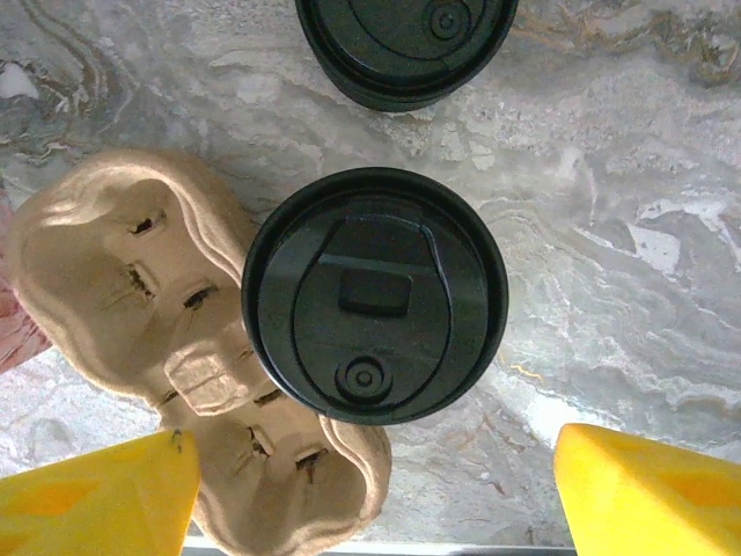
1. Would an on-camera flash light the pulp two-cup carrier seen at (139,290) less strongly than the black-lidded coffee cup seen at (374,295)?
Yes
2. From the camera's perspective, should a hand pushing the pulp two-cup carrier seen at (139,290) sideways away from the gripper start on its right or left side?
Right
3. To open up the sideways distance to the pulp two-cup carrier seen at (139,290), should the arm shift right or left as seen by the wrist camera?
Right
4. Of the statements the pulp two-cup carrier seen at (139,290) is nearer or the black-lidded coffee cup seen at (374,295) is nearer, regarding closeness to the lens, which one holds?
The black-lidded coffee cup is nearer
